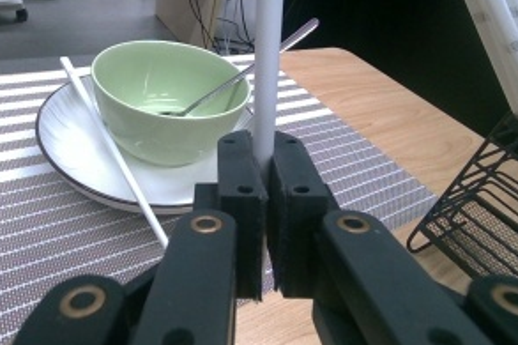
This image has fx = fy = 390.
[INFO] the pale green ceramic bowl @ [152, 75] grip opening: 109mm
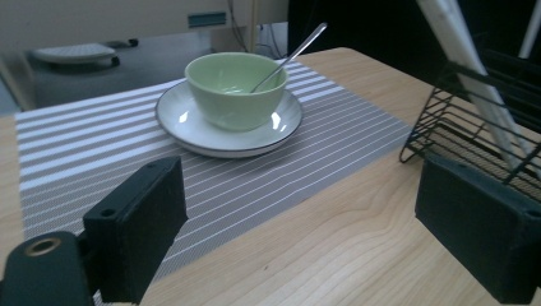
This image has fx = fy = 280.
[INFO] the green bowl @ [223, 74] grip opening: 99mm
